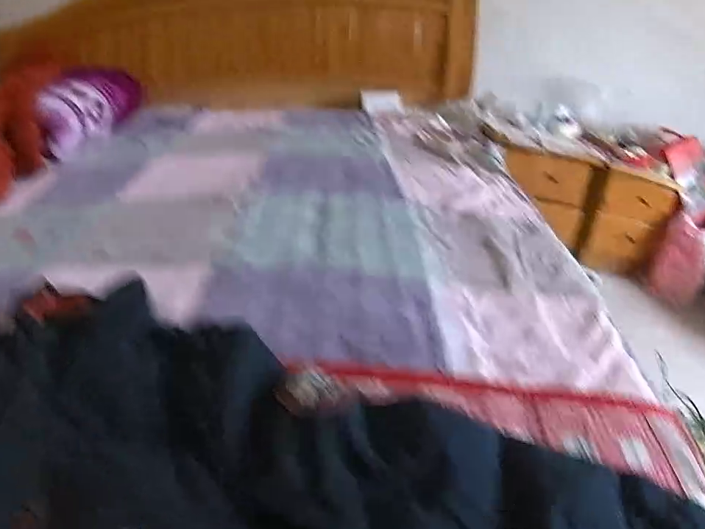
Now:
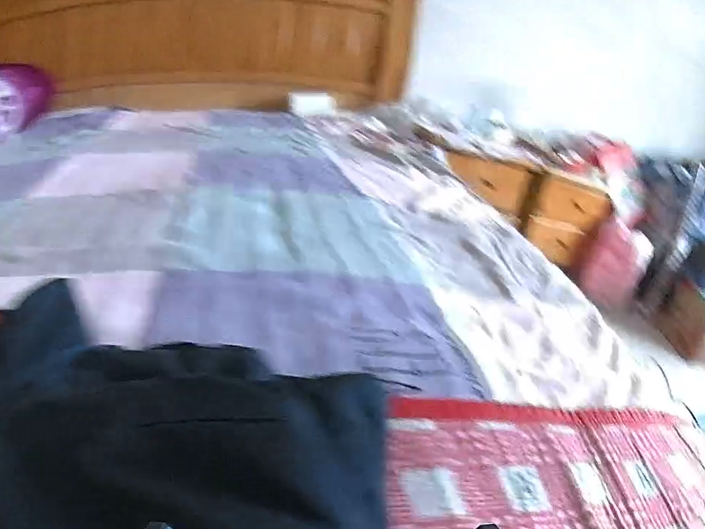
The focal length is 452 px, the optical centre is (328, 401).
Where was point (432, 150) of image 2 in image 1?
[489, 148]
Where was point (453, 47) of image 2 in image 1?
[519, 46]
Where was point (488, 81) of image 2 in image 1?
[555, 78]
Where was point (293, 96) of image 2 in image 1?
[365, 95]
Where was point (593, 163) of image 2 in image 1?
[661, 158]
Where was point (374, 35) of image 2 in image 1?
[439, 35]
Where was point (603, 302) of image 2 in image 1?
[672, 300]
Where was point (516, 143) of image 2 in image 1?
[582, 138]
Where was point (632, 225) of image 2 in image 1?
[701, 222]
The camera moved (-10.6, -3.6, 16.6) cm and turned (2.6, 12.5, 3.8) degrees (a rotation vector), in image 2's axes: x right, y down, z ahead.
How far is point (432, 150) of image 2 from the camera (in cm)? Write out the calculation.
Same point in image 1: (489, 148)
Lens distortion: too large to triangulate
Depth by eye ≈ 117.6 cm
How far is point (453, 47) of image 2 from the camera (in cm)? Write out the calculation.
Same point in image 1: (519, 46)
Lens distortion: too large to triangulate
Depth by eye ≈ 127.2 cm
